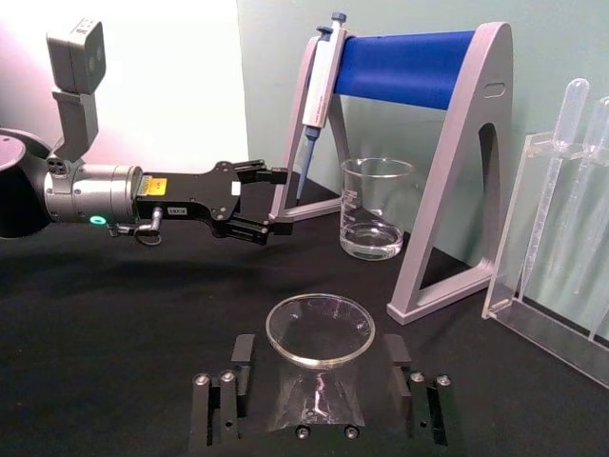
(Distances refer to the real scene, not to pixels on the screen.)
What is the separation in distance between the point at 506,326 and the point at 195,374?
298 millimetres

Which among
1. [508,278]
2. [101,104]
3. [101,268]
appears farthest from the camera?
[101,104]

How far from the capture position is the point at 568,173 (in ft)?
1.139

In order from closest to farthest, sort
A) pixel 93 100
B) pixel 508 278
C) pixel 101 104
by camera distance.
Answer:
pixel 93 100, pixel 508 278, pixel 101 104

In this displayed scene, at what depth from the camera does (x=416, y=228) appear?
35.9 centimetres

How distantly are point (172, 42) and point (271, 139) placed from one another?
33.7cm

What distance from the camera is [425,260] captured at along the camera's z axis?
35.9 cm

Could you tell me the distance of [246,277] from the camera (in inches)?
17.89

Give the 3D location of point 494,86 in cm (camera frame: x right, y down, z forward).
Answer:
(16.4, -12.2, 31.7)

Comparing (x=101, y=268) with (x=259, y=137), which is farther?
(x=259, y=137)

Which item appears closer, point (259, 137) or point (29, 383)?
point (29, 383)

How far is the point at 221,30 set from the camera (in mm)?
941

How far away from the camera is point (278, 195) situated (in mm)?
577

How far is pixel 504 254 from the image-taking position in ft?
1.166

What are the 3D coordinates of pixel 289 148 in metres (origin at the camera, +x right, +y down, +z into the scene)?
(-0.018, -0.118, 0.548)

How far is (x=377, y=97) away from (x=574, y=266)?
26.4cm

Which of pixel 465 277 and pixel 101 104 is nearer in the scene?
pixel 465 277

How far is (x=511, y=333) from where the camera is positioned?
14.25 inches

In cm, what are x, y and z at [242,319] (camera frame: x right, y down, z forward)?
(-6.1, 9.3, 38.3)

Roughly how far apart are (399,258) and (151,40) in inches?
31.54

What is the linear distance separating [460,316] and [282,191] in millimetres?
304

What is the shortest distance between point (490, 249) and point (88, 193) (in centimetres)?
42.5

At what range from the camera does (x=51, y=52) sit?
0.803 ft
